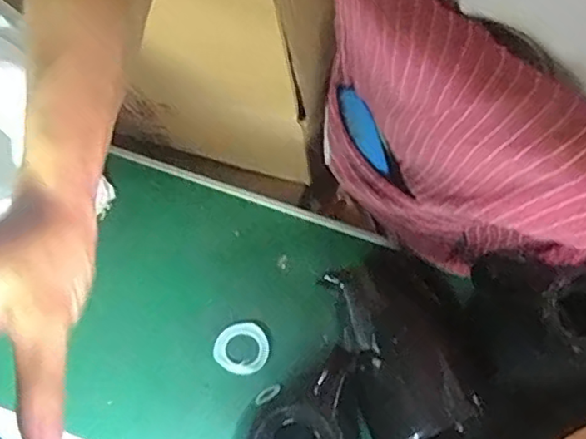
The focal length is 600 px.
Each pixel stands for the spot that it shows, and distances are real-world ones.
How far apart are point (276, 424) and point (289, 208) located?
306 millimetres

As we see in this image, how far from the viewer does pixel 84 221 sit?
31.6cm

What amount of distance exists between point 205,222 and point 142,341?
16.2 centimetres

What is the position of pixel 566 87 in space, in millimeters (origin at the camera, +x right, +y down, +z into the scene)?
(118, -57, 254)

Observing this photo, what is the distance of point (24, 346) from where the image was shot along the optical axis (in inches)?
10.78

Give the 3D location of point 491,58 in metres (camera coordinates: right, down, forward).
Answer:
(0.093, -0.076, 0.278)

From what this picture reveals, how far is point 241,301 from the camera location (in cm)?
70.8

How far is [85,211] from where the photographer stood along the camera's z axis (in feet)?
1.047

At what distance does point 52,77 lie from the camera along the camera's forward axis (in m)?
0.331

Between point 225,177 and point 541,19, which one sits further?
point 225,177

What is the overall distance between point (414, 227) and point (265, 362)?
0.233m

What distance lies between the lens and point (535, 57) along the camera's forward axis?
0.256 meters

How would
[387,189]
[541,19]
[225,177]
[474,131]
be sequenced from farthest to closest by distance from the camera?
1. [225,177]
2. [387,189]
3. [474,131]
4. [541,19]

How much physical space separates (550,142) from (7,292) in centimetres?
26.2

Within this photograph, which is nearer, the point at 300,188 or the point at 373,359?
the point at 373,359

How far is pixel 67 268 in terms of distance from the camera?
297 millimetres

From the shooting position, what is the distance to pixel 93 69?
0.347 meters

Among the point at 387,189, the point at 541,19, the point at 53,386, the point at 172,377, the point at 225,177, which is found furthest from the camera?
the point at 225,177

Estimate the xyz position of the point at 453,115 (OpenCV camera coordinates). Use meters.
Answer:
(0.094, -0.061, 0.347)

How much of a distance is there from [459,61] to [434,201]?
8.42 inches

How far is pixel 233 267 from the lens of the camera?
72.7 centimetres

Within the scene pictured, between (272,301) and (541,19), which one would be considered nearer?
(541,19)

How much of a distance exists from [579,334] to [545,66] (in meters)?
0.344
